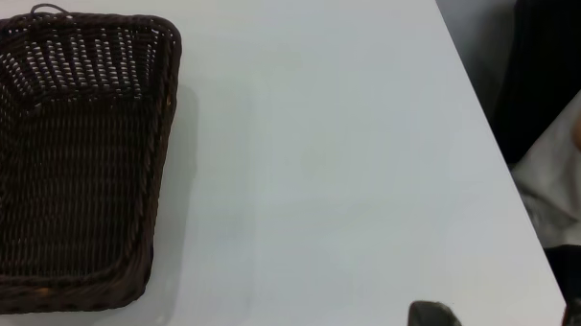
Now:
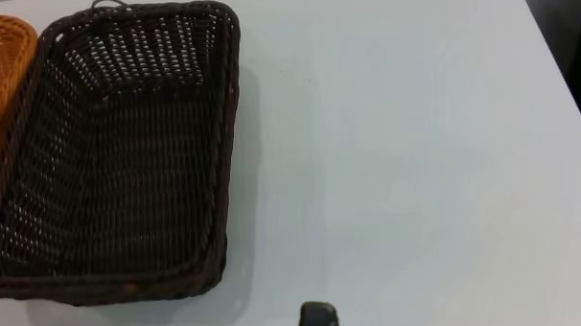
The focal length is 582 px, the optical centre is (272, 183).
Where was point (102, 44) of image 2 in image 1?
[39, 50]
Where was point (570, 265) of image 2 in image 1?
[485, 291]
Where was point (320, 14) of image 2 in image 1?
[262, 41]
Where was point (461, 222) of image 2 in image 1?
[385, 246]
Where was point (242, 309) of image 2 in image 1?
[163, 323]
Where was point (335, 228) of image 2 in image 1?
[263, 246]
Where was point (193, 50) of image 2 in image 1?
[133, 63]
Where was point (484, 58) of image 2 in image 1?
[413, 94]
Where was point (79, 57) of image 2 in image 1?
[13, 60]
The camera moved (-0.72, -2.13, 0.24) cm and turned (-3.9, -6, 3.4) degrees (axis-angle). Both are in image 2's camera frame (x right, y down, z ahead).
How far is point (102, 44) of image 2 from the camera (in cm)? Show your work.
Same point in image 1: (39, 50)
Lens distortion: small
With the camera's turn undone = (39, 50) rotated by (3.9, 6, -3.4) degrees = (95, 25)
Shift in y = 25 - 44 = -19 px
Pixels from centre = 25 - 183 = -158 px
Depth = (focal length * move down - pixels from centre * move ahead) / shift = (582 * (-2.13) - (-158) * 0.24) / (-19) = (-1239.66 - (-37.92)) / (-19) = -1201.74 / (-19) = 63.2 cm
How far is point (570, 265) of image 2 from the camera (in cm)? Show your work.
Same point in image 1: (485, 291)
Lens distortion: small
With the camera's turn undone = (485, 291) rotated by (3.9, 6, -3.4) degrees = (560, 239)
Shift in y = 239 - 265 = -26 px
Pixels from centre = 239 - 183 = 56 px
Depth = (focal length * move down - pixels from centre * move ahead) / shift = (582 * (-2.13) - 56 * 0.24) / (-26) = (-1239.66 - 13.44) / (-26) = -1253.1 / (-26) = 48.2 cm
